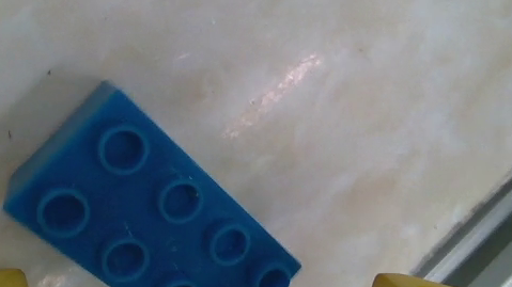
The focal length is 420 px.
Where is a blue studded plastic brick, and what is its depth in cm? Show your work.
Pixel: (111, 192)
Edges: (104, 281), (207, 174)
Size in pixels = √((207 − 104)² + (281 − 174)²) = 149 px
True size ≈ 3.1 cm
Distance = focal length × true size / size in pixels = 420 × 3.1 / 149 = 8.7 cm
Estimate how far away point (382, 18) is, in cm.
12.0
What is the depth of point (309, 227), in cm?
12.7
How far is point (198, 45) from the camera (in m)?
0.10
